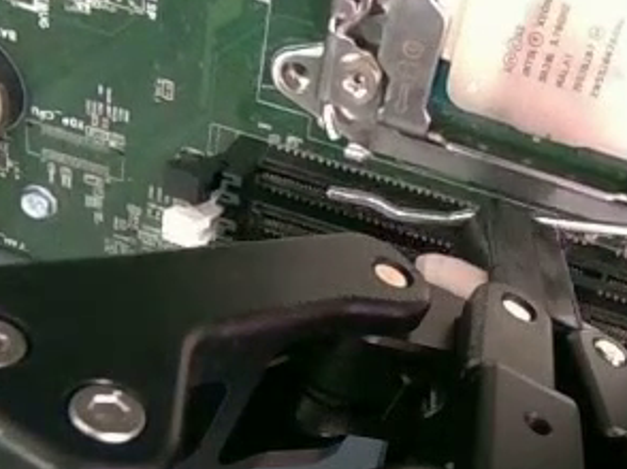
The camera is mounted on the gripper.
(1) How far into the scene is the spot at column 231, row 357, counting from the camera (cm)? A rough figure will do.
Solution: Depth: 9 centimetres.
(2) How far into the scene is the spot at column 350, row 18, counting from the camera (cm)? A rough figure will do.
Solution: Depth: 15 centimetres.
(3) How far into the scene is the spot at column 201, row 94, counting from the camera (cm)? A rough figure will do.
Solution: Depth: 17 centimetres.
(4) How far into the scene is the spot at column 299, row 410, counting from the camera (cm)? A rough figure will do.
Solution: Depth: 11 centimetres.
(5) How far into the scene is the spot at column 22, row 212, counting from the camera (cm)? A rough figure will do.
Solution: Depth: 20 centimetres.
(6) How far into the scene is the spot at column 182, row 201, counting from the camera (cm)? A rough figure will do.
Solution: Depth: 17 centimetres.
